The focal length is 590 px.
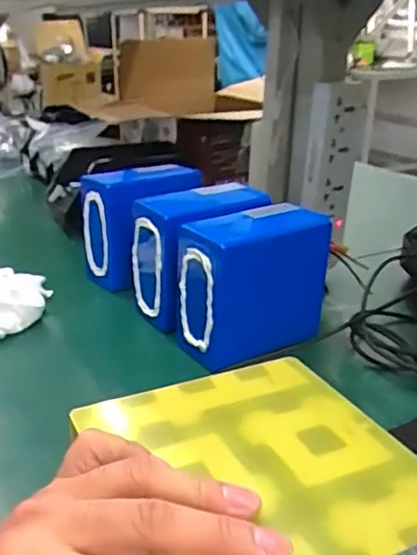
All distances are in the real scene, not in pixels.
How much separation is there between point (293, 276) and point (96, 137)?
37.76 inches

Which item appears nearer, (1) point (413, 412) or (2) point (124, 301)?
(1) point (413, 412)

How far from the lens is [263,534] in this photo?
8.41 inches

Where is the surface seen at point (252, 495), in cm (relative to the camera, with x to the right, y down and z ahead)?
(1.8, 8.9, 23.7)

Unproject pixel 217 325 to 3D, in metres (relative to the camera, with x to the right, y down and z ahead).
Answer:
(0.009, 0.050, 0.602)

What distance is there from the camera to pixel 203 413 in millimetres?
301

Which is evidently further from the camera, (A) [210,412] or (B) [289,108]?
(B) [289,108]

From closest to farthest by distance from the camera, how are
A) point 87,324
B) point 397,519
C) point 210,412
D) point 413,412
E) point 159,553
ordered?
point 159,553, point 397,519, point 210,412, point 413,412, point 87,324

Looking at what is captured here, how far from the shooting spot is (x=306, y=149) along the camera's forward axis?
0.758 meters

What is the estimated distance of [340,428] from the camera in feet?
0.955

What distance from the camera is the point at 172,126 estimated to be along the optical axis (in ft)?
3.976

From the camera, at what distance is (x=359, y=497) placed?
0.251m

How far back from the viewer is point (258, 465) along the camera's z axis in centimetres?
26.5

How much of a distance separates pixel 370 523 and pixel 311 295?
410 millimetres

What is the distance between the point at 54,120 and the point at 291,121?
3.979ft

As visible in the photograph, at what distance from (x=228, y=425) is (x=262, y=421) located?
1.8 cm

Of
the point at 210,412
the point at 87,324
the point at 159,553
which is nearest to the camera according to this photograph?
the point at 159,553

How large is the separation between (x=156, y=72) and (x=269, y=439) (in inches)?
54.15

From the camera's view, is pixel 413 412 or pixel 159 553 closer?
pixel 159 553

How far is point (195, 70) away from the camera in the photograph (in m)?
1.508

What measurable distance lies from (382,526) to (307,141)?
58.5 cm

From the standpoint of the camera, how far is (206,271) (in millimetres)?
583

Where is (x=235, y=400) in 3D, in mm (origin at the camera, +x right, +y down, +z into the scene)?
(14, 66, 314)
